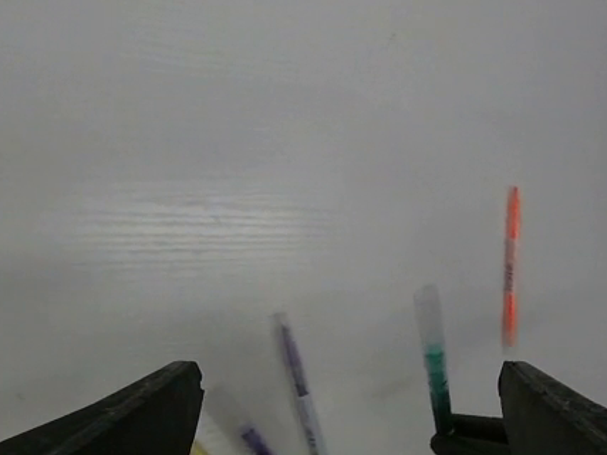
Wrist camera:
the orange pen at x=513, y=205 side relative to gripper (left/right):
right
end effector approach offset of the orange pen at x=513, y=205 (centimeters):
29.0
